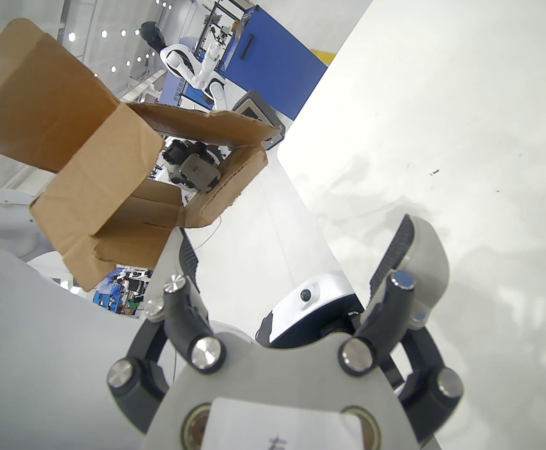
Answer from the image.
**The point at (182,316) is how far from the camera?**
0.073m

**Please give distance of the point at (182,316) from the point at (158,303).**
0.016m

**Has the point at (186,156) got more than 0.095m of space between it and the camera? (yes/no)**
yes

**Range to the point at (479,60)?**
0.277m

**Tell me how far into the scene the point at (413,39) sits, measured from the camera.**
0.379m

